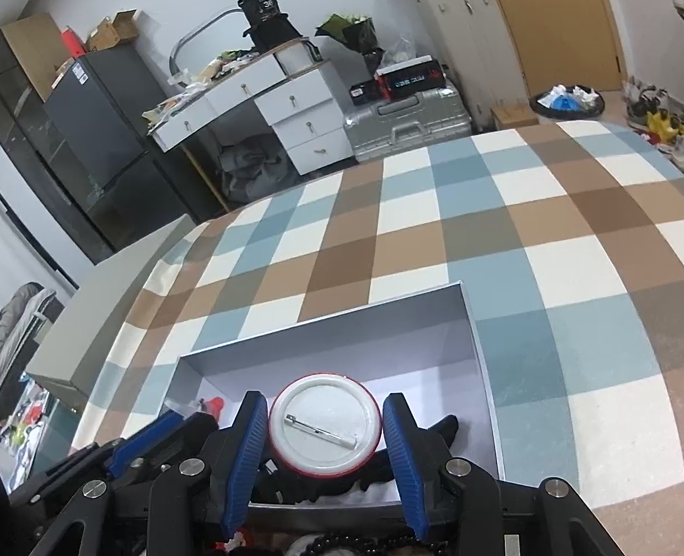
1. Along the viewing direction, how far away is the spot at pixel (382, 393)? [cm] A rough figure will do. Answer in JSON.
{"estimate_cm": 20}
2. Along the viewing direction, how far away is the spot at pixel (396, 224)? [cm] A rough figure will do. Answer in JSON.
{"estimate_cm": 33}
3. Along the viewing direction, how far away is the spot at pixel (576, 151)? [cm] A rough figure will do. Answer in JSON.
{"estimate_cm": 30}
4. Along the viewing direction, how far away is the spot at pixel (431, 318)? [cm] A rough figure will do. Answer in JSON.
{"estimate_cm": 17}
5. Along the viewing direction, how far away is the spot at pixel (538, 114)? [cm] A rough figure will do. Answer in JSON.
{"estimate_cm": 82}
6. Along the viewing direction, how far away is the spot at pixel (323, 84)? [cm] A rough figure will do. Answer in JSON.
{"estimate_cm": 133}
